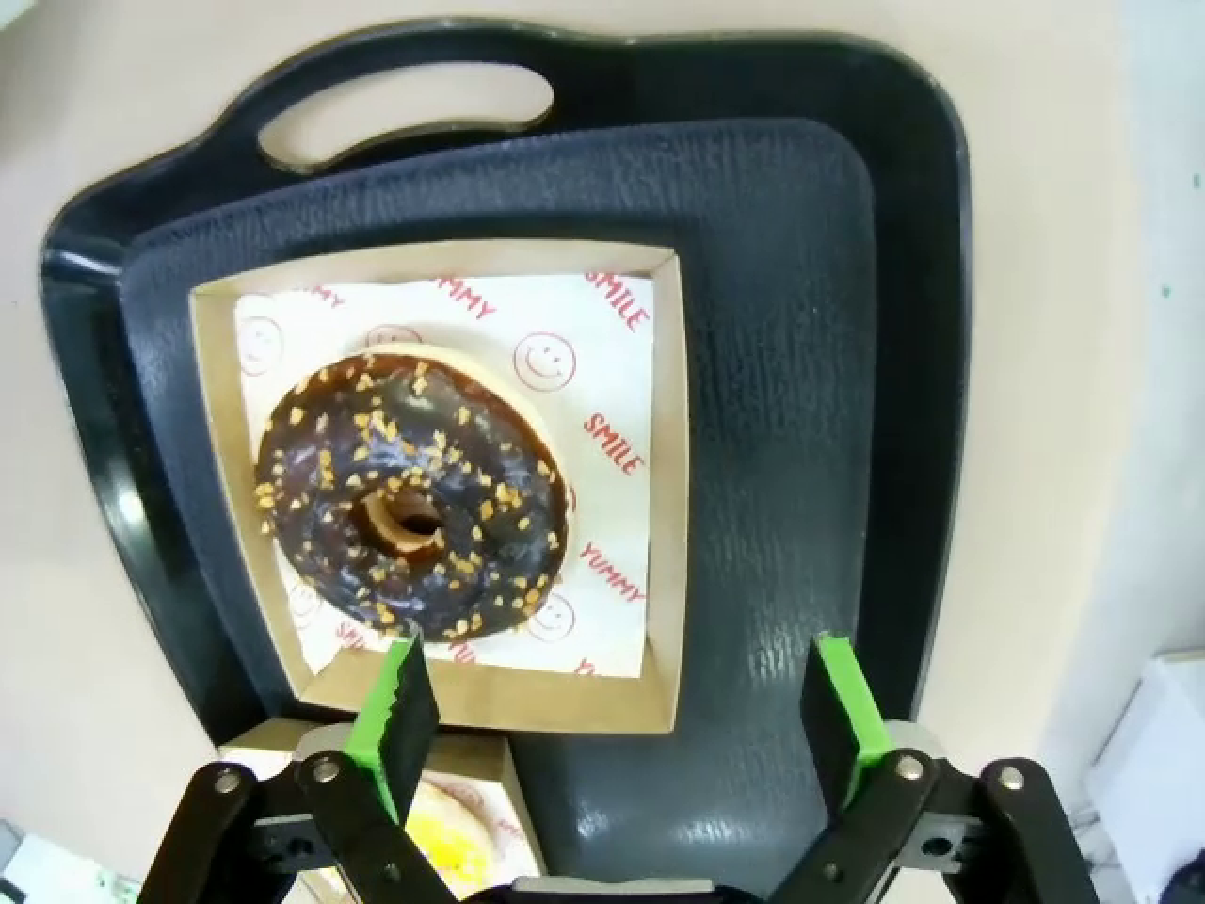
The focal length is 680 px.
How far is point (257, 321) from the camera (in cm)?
17.3
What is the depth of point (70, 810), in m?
0.388
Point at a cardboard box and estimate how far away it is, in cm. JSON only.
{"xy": [479, 695], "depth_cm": 21.8}
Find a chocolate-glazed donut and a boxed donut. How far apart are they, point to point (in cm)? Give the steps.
Chocolate-glazed donut: pixel (411, 494), depth: about 17.8 cm
Boxed donut: pixel (449, 419), depth: about 16.6 cm
Offset across the image: about 2.3 cm
Depth offset = 17.8 - 16.6 = 1.2 cm
Distance = sqrt(offset across the image^2 + depth offset^2) = sqrt(2.3^2 + 1.2^2) = 2.6 cm
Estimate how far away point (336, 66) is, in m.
0.136
